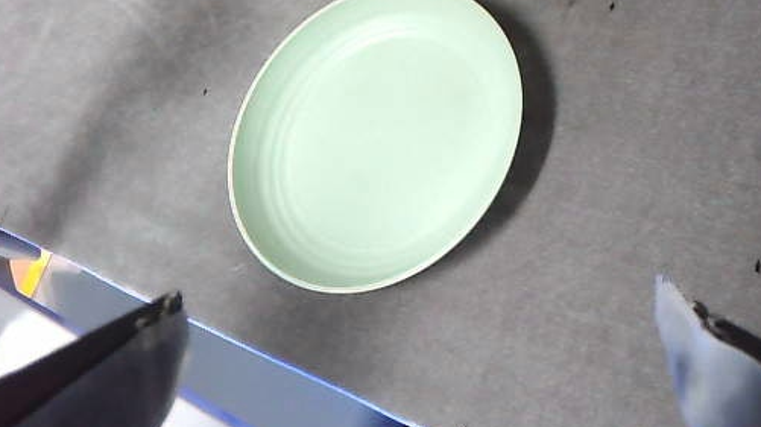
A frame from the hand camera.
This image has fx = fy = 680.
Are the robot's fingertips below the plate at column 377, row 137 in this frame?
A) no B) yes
B)
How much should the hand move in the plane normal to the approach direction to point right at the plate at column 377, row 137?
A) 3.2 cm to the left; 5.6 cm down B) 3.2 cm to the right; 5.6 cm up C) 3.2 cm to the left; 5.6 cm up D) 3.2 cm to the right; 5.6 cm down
A)
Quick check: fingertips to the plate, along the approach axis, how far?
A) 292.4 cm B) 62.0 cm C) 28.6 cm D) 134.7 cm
C)
